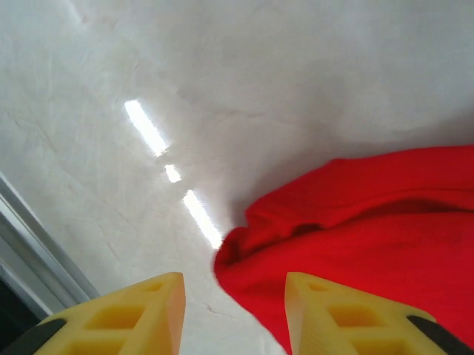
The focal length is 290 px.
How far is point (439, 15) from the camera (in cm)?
10.0
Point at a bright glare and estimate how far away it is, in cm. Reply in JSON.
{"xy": [137, 115], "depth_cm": 12.3}
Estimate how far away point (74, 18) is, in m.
0.111
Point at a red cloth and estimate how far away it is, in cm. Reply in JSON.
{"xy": [381, 225], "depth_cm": 12.0}
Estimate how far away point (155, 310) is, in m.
0.067
